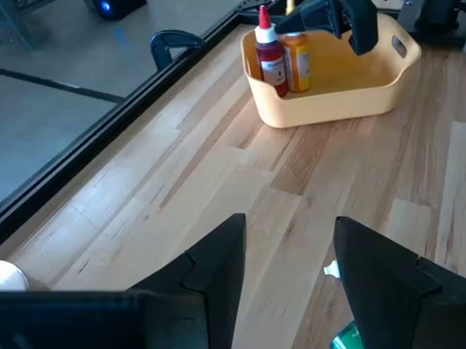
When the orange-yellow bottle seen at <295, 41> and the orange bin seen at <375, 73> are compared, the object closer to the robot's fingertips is the orange-yellow bottle.
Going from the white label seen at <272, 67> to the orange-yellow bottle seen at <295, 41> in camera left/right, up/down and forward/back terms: 0.03 metres to the right, 0.03 metres up and 0.01 metres back.
